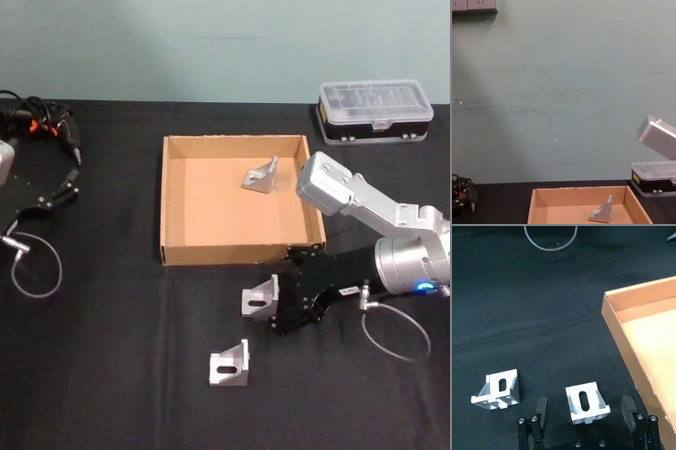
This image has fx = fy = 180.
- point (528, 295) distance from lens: 28.5 cm.
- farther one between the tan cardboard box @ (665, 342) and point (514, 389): The tan cardboard box @ (665, 342).
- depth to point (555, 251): 33.7 cm.
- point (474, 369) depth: 22.7 cm.
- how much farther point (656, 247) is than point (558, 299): 6.0 cm.
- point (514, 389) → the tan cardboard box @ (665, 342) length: 19.6 cm.
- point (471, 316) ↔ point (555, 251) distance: 18.6 cm.
